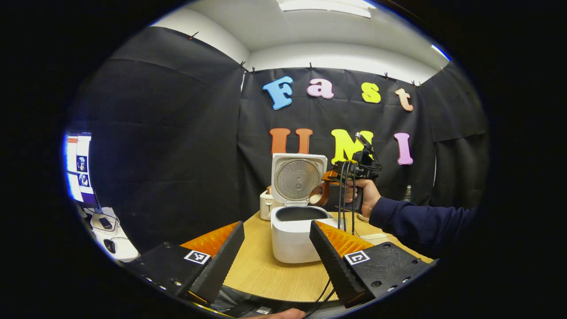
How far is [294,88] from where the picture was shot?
1.010m

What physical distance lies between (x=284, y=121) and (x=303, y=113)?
6.43 inches

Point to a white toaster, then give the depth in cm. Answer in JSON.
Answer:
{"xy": [266, 204], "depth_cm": 71.2}

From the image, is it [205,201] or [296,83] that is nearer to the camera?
[205,201]

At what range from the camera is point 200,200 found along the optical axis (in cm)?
75.6

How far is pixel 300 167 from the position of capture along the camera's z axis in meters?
0.565

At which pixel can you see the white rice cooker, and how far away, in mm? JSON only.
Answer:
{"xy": [292, 239], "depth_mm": 312}

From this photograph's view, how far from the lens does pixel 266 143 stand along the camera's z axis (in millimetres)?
1033

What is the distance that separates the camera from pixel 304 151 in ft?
3.236

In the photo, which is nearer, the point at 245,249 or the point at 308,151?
the point at 245,249

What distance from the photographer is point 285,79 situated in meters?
1.021

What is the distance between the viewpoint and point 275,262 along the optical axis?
0.353 m

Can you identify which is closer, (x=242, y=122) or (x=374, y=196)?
(x=374, y=196)

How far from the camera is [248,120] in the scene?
3.387ft

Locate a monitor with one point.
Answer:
(79, 168)

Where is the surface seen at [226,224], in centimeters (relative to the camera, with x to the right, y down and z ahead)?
(-42.1, 53.1, 91.0)

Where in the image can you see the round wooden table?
(266, 277)

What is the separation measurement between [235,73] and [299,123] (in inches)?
29.24

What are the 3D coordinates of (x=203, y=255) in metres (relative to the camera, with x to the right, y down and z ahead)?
(-0.051, 0.068, 0.061)

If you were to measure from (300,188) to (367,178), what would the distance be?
1.071ft

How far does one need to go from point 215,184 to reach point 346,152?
93.8 centimetres
